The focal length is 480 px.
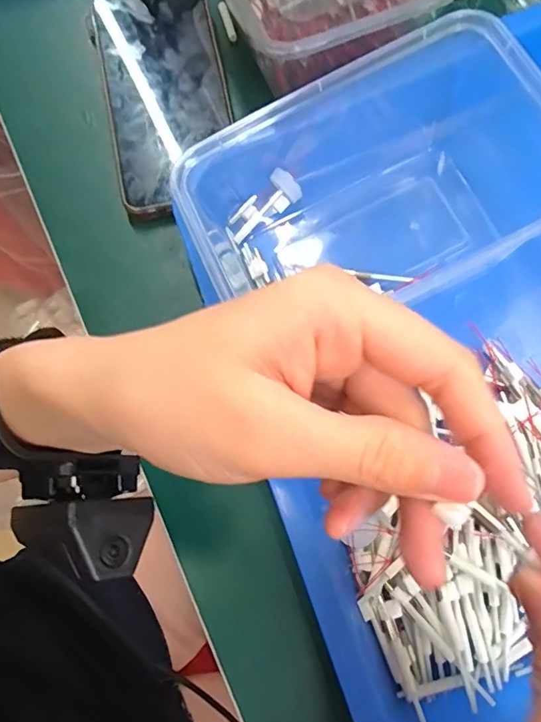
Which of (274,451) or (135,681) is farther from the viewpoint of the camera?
(135,681)

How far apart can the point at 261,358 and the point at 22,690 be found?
1.276ft

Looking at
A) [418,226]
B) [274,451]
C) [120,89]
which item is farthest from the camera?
[120,89]

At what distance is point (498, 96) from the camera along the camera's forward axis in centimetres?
28.9

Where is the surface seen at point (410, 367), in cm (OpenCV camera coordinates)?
(3.8, 0.2, 12.9)

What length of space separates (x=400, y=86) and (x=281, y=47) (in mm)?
69

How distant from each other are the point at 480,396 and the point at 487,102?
0.236 m

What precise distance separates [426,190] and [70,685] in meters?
0.444

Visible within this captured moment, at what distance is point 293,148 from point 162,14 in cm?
14.5

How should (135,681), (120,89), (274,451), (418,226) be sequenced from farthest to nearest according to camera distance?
1. (135,681)
2. (120,89)
3. (418,226)
4. (274,451)

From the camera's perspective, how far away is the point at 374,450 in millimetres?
121

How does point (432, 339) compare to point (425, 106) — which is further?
point (425, 106)

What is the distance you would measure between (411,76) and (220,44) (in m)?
0.138

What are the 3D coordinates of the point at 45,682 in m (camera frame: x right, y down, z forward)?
(-0.177, 0.254, 0.359)

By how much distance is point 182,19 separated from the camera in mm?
344

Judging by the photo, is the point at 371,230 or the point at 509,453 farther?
the point at 371,230

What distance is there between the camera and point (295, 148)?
0.288m

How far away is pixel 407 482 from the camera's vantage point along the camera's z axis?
0.123 metres

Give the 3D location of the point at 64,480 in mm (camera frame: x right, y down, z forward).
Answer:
(-78, 46, 181)

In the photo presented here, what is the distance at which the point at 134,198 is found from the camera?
0.993 ft

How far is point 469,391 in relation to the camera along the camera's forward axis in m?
0.125

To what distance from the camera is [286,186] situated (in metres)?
0.292

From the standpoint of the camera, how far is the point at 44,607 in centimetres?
36.8
